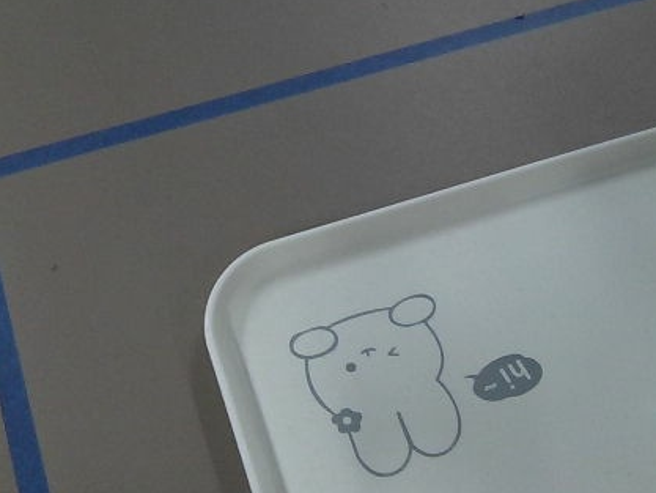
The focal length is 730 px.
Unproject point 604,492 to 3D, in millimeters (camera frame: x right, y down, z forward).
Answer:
(101, 89, 258)

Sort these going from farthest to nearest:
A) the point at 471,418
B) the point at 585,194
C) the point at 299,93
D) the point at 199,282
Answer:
the point at 299,93, the point at 585,194, the point at 199,282, the point at 471,418

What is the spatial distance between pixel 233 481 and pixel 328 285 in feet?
0.276

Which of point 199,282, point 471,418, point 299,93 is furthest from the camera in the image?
point 299,93

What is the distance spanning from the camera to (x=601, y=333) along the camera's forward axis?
0.288 m

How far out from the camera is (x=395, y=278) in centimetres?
29.7

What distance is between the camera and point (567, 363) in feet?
0.922

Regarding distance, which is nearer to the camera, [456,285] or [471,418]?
[471,418]

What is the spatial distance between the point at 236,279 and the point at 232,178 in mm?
54

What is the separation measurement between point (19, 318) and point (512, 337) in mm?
192

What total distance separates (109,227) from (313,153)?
93mm

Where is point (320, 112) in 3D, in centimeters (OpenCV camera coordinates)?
(-0.3, -6.1, 33.8)

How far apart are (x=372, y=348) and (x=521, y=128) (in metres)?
0.130

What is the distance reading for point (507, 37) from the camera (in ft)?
1.190

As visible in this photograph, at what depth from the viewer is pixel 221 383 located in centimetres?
26.2

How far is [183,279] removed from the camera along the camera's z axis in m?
0.295

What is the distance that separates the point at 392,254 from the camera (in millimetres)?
302

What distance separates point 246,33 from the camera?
1.175 ft

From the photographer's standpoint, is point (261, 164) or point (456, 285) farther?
point (261, 164)

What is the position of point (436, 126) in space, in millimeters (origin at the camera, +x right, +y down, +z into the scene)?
(49, -54, 336)

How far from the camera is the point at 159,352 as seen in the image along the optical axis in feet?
0.920

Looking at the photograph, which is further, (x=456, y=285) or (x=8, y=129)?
(x=8, y=129)
